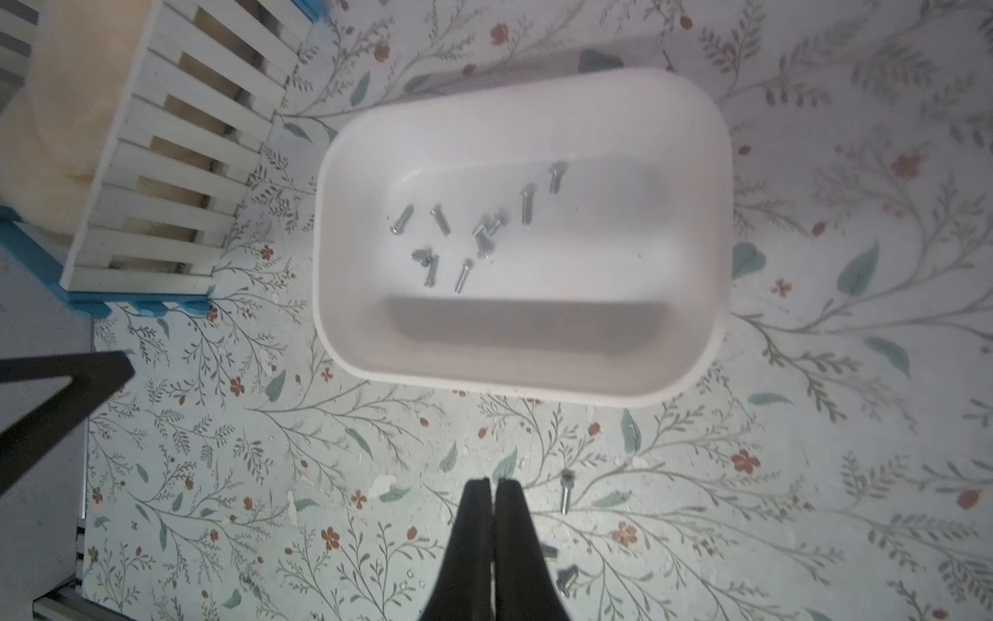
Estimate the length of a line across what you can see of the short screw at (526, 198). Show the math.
True size: about 2.9 cm
Opposite edges: (523, 224), (529, 183)
Size in pixels = sqrt((529 - 523)^2 + (224 - 183)^2) = 41 px
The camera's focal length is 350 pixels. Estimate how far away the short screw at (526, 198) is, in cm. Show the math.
Depth = focal length * true size / size in pixels = 350 * 2.9 / 41 = 24.8 cm
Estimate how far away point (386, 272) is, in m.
0.292
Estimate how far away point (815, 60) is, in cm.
21.2
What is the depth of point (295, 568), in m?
0.320
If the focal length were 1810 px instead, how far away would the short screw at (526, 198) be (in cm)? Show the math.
Depth = focal length * true size / size in pixels = 1810 * 2.9 / 41 = 128.0 cm
